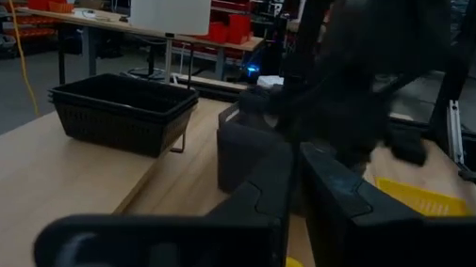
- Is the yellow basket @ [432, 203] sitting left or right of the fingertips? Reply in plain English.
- In this image, the yellow basket @ [432, 203] sits on the gripper's right.
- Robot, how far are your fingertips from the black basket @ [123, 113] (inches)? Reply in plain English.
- The distance from the fingertips to the black basket @ [123, 113] is 12.6 inches.
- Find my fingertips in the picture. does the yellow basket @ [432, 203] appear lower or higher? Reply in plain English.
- The yellow basket @ [432, 203] is lower in the picture.
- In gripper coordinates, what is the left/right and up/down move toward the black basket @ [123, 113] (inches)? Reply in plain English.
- Aligning the claw with the black basket @ [123, 113] in the gripper frame takes 7.5 inches left and 3.1 inches down.
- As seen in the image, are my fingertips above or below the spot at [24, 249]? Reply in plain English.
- The fingertips appear above the spot at [24, 249] in the image.
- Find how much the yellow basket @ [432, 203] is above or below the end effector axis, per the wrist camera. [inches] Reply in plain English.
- In the wrist view, the vertical jog that puts the tool tip in line with the yellow basket @ [432, 203] is 7.7 inches down.
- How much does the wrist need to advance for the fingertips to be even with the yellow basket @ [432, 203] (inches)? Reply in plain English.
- Looking down the gripper's axis, the fingertips are behind the yellow basket @ [432, 203] by 9.0 inches.
